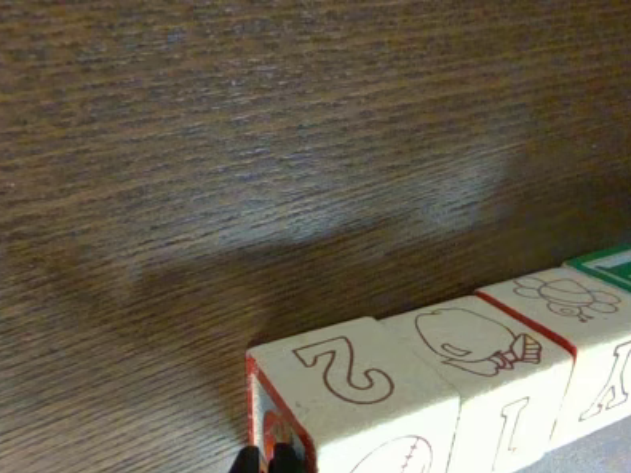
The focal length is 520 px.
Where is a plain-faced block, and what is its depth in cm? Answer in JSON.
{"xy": [606, 325], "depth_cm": 11.3}
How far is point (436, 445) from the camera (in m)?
0.096
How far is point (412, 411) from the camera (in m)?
0.090
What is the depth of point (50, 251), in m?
0.081
